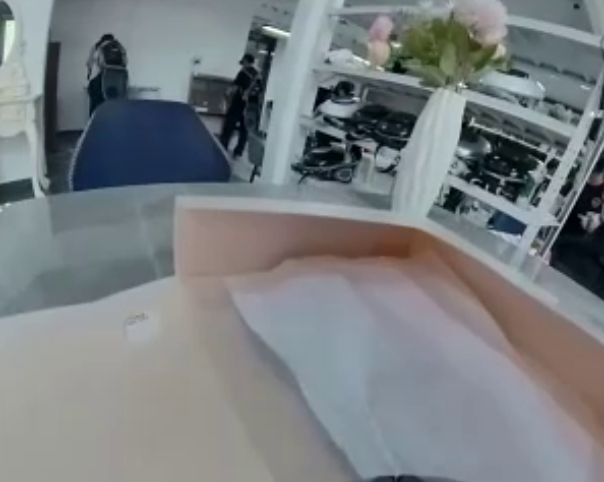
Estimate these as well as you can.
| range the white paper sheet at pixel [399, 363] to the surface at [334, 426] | 4.9 centimetres |
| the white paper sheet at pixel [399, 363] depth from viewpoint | 14.2 centimetres |
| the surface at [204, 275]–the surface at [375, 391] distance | 14.4 centimetres |
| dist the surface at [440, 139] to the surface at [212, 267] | 37.1 centimetres |
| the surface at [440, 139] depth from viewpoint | 42.6 centimetres |
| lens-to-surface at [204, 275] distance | 22.0 centimetres |
